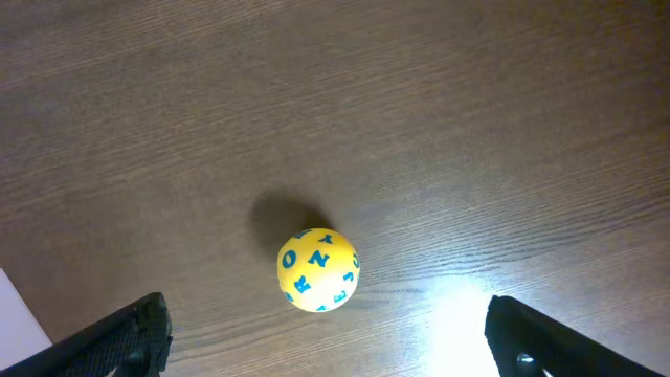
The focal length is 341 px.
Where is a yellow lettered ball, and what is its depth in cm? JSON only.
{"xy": [318, 269], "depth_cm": 24.6}
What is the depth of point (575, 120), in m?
0.31
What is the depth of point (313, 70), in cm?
28.9
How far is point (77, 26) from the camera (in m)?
0.27
